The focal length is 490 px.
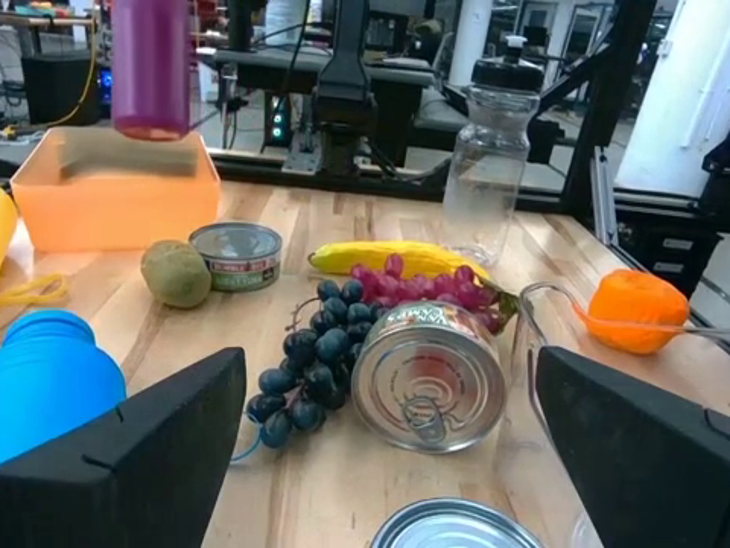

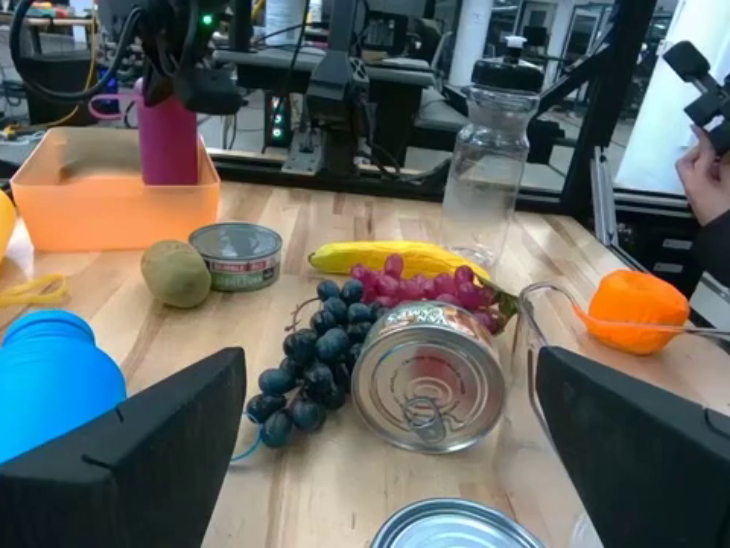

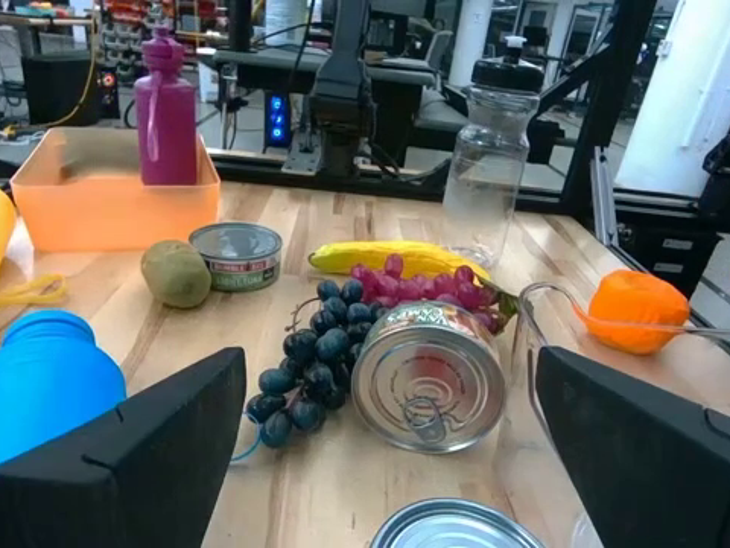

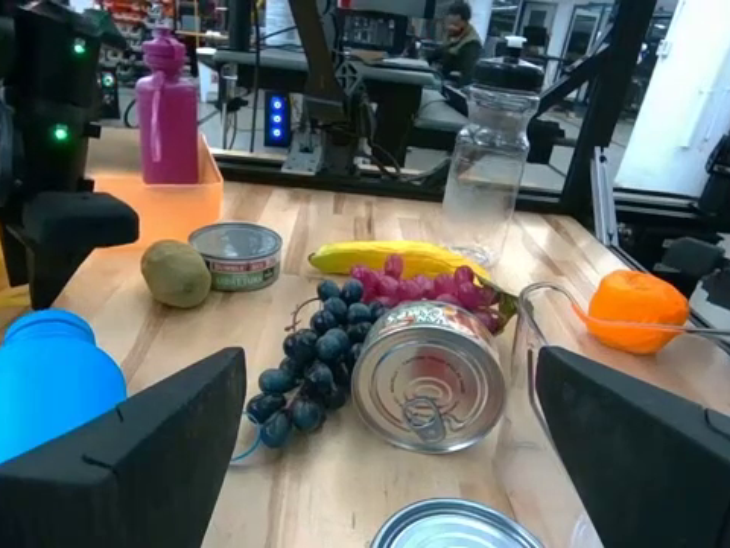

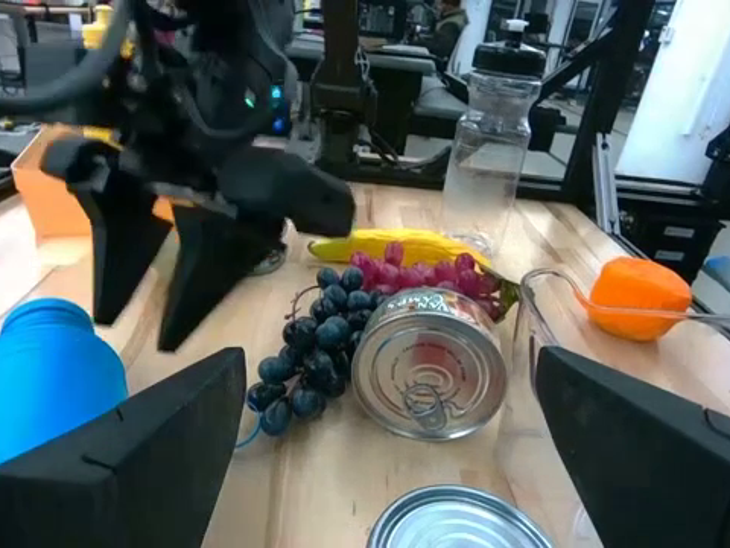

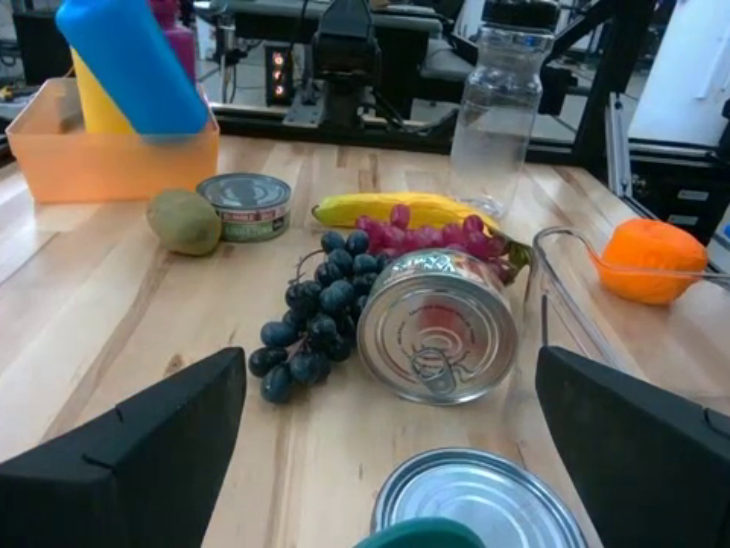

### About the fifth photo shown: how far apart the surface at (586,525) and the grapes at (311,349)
175 millimetres

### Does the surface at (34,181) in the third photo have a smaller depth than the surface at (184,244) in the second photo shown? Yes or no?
no

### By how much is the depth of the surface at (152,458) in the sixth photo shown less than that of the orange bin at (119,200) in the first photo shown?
393 millimetres

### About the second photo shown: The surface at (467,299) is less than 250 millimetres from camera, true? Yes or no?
no

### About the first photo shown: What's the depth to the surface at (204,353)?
348 millimetres

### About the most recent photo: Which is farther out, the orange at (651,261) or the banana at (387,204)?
the banana

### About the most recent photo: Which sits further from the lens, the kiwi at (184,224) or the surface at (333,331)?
the kiwi at (184,224)

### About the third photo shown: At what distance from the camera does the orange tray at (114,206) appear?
459 millimetres

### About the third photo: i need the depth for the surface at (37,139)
3690 millimetres

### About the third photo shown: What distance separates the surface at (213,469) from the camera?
86 millimetres

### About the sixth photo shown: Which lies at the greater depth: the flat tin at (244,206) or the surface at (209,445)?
the flat tin at (244,206)

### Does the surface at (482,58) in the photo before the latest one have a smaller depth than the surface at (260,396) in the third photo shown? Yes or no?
no

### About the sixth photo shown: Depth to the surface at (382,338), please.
270 millimetres

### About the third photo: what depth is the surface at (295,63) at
969 millimetres

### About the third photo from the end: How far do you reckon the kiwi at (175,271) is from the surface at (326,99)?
361 millimetres

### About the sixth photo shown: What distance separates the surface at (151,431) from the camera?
66 millimetres

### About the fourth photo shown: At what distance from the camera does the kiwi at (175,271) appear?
385 millimetres

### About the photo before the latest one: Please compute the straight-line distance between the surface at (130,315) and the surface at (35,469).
340 millimetres

